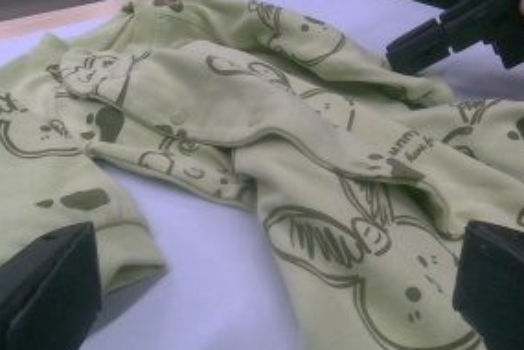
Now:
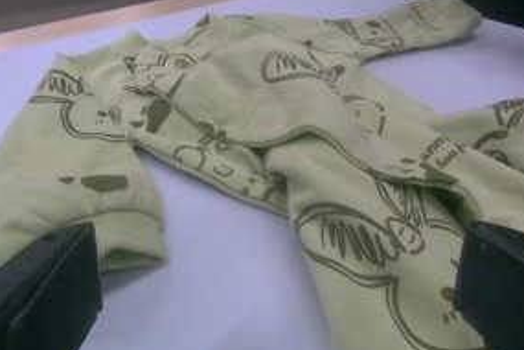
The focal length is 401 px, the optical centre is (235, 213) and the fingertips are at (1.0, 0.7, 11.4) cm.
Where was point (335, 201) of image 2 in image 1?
[300, 204]
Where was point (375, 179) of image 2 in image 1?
[341, 179]
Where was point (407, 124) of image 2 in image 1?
[376, 118]
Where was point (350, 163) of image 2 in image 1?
[315, 163]
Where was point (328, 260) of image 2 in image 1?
[298, 259]
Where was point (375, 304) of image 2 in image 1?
[344, 304]
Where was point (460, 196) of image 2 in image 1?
[426, 191]
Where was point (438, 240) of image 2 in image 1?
[405, 237]
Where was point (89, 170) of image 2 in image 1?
[56, 190]
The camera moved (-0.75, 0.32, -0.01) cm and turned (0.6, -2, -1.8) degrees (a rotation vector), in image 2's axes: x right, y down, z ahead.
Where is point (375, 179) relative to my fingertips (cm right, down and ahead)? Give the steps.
Same point in image 1: (341, 179)
Lens distortion: small
With the camera's turn undone = (341, 179) rotated by (-0.6, 2, 1.8) degrees = (357, 187)
Disparity in x = 357 - 375 = -18 px
Pixels from centre = 357 - 235 = 122 px
Depth = (focal length · move right - pixels from centre · move ahead) / disparity = (401 · (-0.75) - 122 · (-0.01)) / (-18) = (-300.75 - (-1.22)) / (-18) = -299.53 / (-18) = 16.6 cm
Right of the camera = (x - centre x) · depth / focal length = (375 - 235) · 16.6 / 401 = 5.8 cm
Down from the camera = (y - centre y) · depth / focal length = (179 - 213) · 16.6 / 401 = -1.4 cm
Offset = (right, down, depth) - fingertips = (5.8, -1.4, 16.6) - (1.0, 0.7, 11.4) = (4.8, -2.1, 5.2) cm
If I closed now, would that point be between the fingertips? no
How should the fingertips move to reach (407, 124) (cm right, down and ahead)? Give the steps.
Same point in image 1: (376, 118)
Lens distortion: small
With the camera's turn undone = (376, 118) rotated by (-0.6, 2, 1.8) degrees = (394, 126)
Disparity in x = 394 - 407 = -13 px
Pixels from centre = 394 - 235 = 159 px
Depth = (focal length · move right - pixels from centre · move ahead) / disparity = (401 · (-0.75) - 159 · (-0.01)) / (-13) = (-300.75 - (-1.59)) / (-13) = -299.16 / (-13) = 23.0 cm
Right of the camera = (x - centre x) · depth / focal length = (407 - 235) · 23.0 / 401 = 9.9 cm
Down from the camera = (y - centre y) · depth / focal length = (124 - 213) · 23.0 / 401 = -5.1 cm
Offset = (right, down, depth) - fingertips = (9.9, -5.1, 23.0) - (1.0, 0.7, 11.4) = (8.9, -5.8, 11.6) cm
If I closed now, would that point be between the fingertips? no
